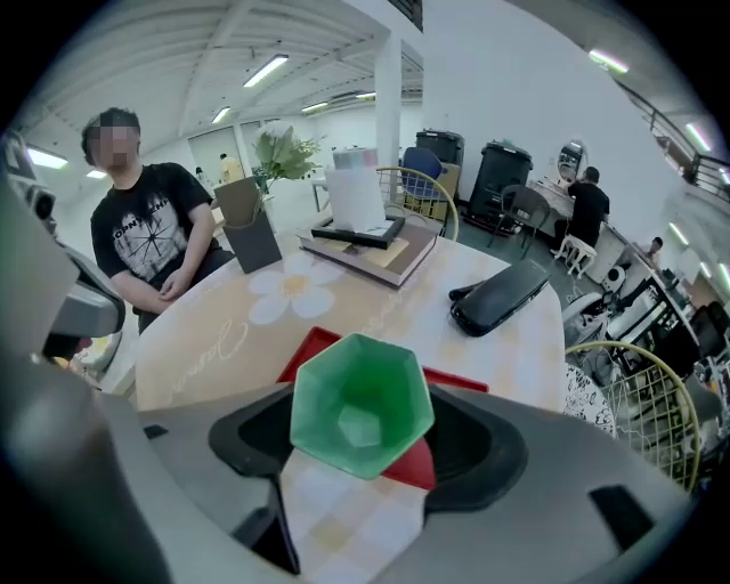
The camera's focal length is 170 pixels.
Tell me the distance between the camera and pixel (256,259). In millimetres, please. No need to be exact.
Approximately 296mm
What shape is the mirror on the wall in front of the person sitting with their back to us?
Oval
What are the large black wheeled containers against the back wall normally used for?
Holding trash
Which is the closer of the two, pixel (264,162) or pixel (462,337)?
Pixel (462,337)
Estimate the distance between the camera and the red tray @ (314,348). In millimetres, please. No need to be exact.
Approximately 187mm
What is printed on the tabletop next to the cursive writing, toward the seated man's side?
A large white flower with a yellow center is printed there.
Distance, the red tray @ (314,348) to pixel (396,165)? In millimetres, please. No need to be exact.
Approximately 2460mm
